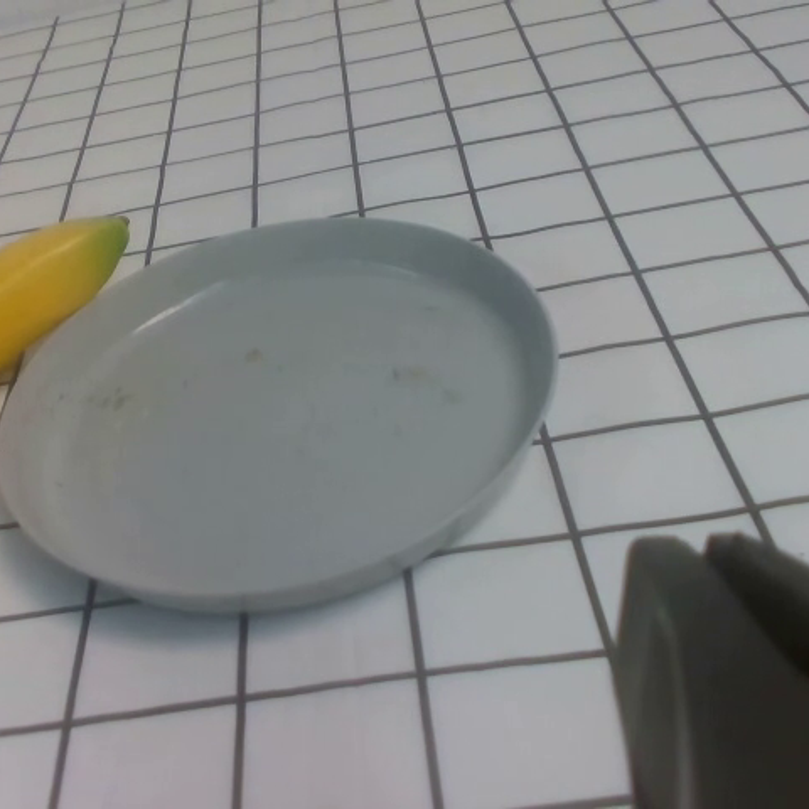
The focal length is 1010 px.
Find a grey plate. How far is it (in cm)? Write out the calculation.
Pixel: (294, 405)
Edge pixels: (0, 486), (553, 348)
Span in the image = √((553 − 0)² + (486 − 348)²) = 570 px
Physical span ≈ 17.8 cm
Distance from the camera = focal length × physical span ÷ span in the image = 1010 × 17.8 ÷ 570 = 31.5 cm
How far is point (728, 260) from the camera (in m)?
0.362
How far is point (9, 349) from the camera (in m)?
0.372
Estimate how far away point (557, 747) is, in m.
0.237
